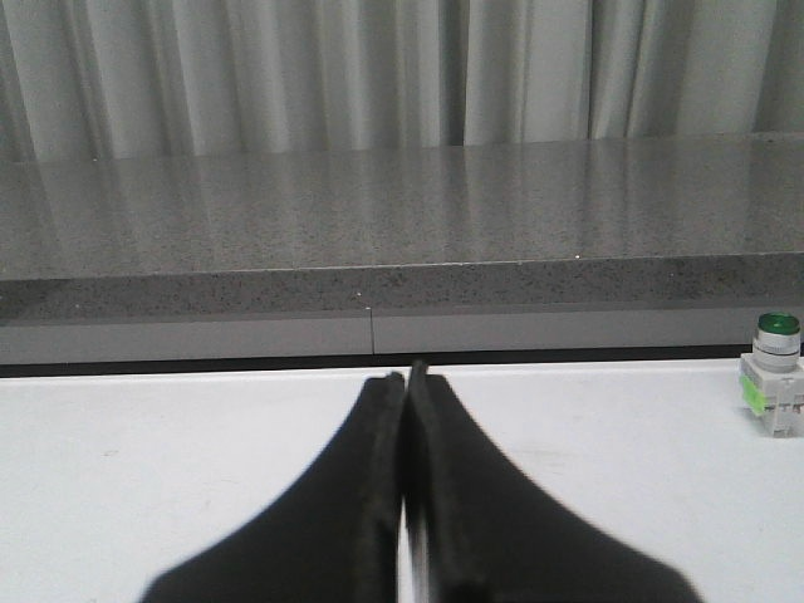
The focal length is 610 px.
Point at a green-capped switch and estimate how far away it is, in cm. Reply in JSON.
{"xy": [775, 391], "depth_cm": 41.3}
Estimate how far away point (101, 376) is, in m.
0.56
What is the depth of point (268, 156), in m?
1.12
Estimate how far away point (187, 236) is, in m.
0.63
